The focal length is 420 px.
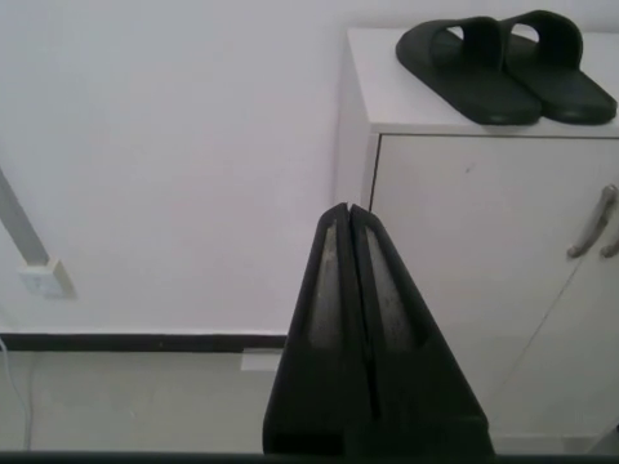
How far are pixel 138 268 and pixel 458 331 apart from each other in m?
0.57

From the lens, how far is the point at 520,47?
0.43m

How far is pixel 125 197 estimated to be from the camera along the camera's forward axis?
2.210ft

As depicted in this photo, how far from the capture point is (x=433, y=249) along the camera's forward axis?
1.346ft

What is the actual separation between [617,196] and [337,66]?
13.99 inches

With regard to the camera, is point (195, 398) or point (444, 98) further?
point (195, 398)

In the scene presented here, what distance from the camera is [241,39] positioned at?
0.53m

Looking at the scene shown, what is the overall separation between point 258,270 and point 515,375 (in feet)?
1.51

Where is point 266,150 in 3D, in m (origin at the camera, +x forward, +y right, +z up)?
(0.627, -0.066, 0.122)

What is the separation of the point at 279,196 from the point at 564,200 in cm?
41.4

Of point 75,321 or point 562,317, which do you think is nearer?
point 562,317

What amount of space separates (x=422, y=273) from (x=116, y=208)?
51.0cm

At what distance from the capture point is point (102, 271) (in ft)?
2.56

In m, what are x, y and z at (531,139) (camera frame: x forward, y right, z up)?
(0.337, 0.181, 0.075)

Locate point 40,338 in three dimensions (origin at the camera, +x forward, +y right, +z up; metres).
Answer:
(0.895, -0.585, -0.231)

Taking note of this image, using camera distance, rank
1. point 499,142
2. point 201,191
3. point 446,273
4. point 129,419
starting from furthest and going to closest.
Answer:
point 129,419
point 201,191
point 446,273
point 499,142

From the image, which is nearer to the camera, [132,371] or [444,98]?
[444,98]

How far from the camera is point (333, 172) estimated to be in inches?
25.61

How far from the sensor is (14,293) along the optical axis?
812mm

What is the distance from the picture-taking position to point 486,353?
21.72 inches

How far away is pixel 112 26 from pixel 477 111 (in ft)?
1.48

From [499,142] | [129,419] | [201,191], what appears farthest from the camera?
[129,419]

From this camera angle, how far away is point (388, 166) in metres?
0.34
